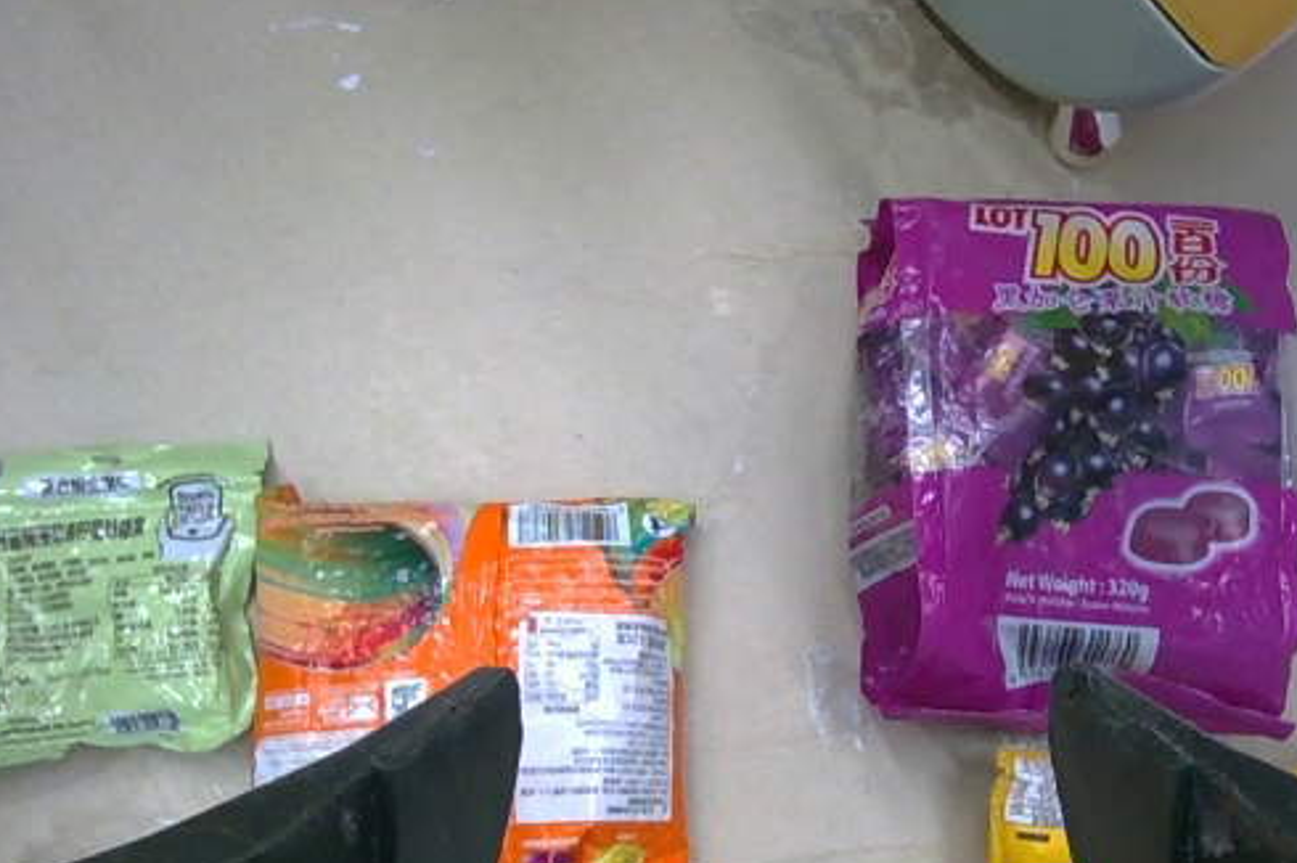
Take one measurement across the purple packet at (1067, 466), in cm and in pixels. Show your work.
Actual size ~ 13.1 cm
Endpoints: (857, 462), (1294, 471)
Apparent size = sqrt((1294 - 857)**2 + (471 - 462)**2) = 437 px
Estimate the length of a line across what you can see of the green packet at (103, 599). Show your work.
Actual size ~ 9.1 cm
Endpoints: (103, 448), (103, 745)
Apparent size = 745 - 448 = 297 px
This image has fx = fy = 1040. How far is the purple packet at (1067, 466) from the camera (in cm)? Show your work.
Depth = focal length * actual size / apparent size = 1040 * 13.1 / 437 = 31.2 cm
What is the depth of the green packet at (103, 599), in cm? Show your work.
Depth = focal length * actual size / apparent size = 1040 * 9.1 / 297 = 31.9 cm
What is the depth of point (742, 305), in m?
0.362
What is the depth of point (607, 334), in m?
0.353
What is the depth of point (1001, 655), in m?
0.309
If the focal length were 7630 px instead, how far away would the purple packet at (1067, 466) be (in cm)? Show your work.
Depth = focal length * actual size / apparent size = 7630 * 13.1 / 437 = 228.7 cm
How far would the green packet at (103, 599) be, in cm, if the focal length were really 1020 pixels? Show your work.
Depth = focal length * actual size / apparent size = 1020 * 9.1 / 297 = 31.3 cm
